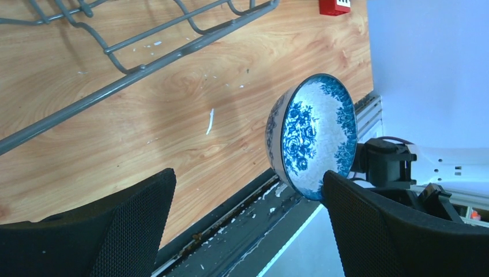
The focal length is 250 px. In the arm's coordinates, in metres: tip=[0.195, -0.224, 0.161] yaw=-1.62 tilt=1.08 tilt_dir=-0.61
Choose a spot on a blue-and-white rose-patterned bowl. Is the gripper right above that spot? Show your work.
Blue-and-white rose-patterned bowl: pixel (314, 136)
Spot straight below the gripper: (145, 153)
Offset right in the image ≈ 0.140 m
Offset up in the image ≈ 0.021 m
Image right, in the arm's axes = (cos(yaw), sin(yaw)) = (cos(-1.62), sin(-1.62)) = (-0.049, -0.999)
Image up, in the arm's axes = (-sin(yaw), cos(yaw)) = (0.999, -0.049)
Move = offset right × image right + offset up × image up = 0.140 × (-0.049, -0.999) + 0.021 × (0.999, -0.049) = (0.014, -0.141) m
New position = tip + move = (0.195, -0.224) + (0.014, -0.141) = (0.209, -0.365) m
Distance to move = √(0.014² + (-0.141)²) = 0.142 m
Lined up (within 0.02 m)? 0.142 ≥ 0.02, so no
